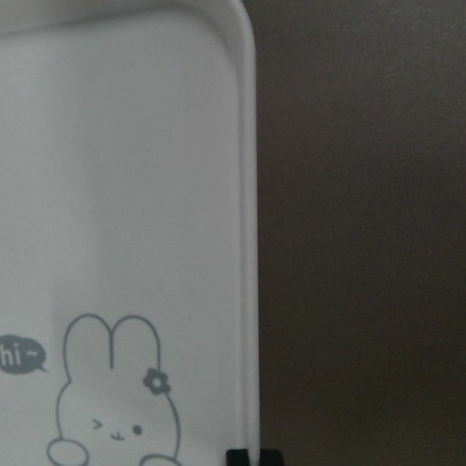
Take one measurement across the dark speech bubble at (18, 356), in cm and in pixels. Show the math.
Real span ≈ 1.7 cm
Opposite edges: (18, 337), (18, 374)
Apparent span = 374 − 337 = 37 px
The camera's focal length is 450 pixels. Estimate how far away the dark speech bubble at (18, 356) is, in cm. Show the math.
Depth = focal length × real span / apparent span = 450 × 1.7 / 37 = 20.7 cm
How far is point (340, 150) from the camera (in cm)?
20.0
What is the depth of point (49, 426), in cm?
20.4
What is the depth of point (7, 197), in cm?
20.3
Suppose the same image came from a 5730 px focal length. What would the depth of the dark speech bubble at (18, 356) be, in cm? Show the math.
Depth = focal length × real span / apparent span = 5730 × 1.7 / 37 = 263.3 cm
